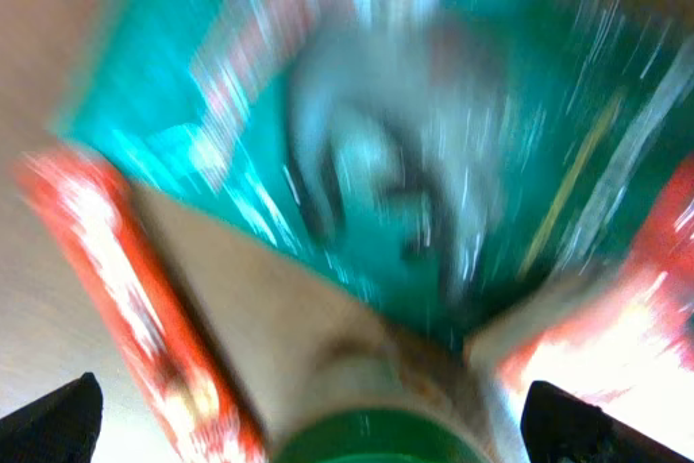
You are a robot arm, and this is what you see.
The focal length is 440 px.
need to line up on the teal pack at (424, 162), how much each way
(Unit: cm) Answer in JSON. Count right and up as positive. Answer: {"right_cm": 4.1, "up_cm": 3.0}
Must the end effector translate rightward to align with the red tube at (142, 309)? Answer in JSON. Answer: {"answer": false}
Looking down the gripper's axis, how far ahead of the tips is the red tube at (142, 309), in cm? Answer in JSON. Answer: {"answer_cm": 6.9}
